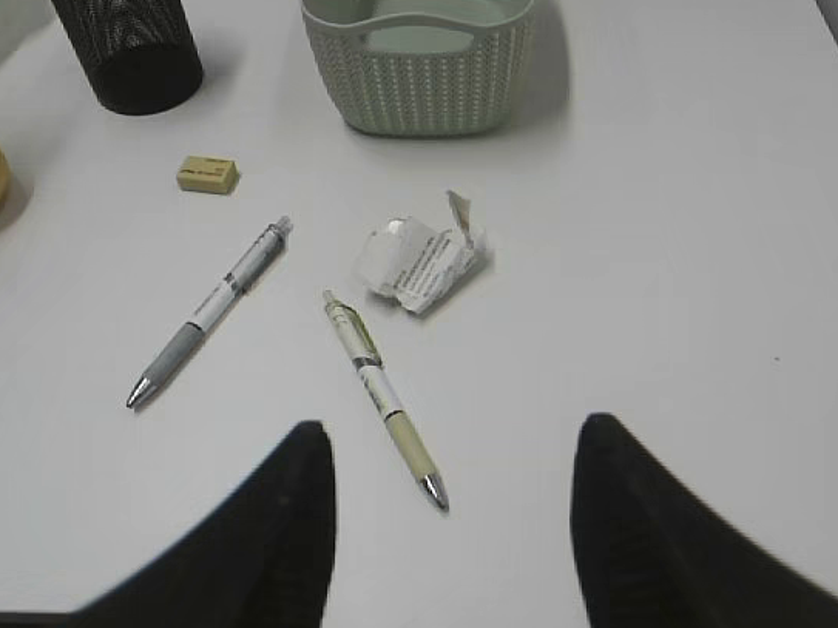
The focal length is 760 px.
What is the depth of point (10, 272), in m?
0.450
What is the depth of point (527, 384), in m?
0.394
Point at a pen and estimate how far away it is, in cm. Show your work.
Location: (270, 243)
Edge pixels: (128, 407), (289, 222)
Apparent size = sqrt((289 - 128)^2 + (407 - 222)^2) = 245 px
Actual size ≈ 14.5 cm
Distance from the camera = focal length * actual size / apparent size = 760 * 14.5 / 245 = 45.0 cm
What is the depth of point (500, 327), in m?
0.418
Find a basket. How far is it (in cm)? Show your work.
Location: (422, 54)
Edge pixels: (315, 56), (528, 56)
Apparent size = 528 - 315 = 213 px
Actual size ≈ 13.4 cm
Distance from the camera = focal length * actual size / apparent size = 760 * 13.4 / 213 = 47.8 cm
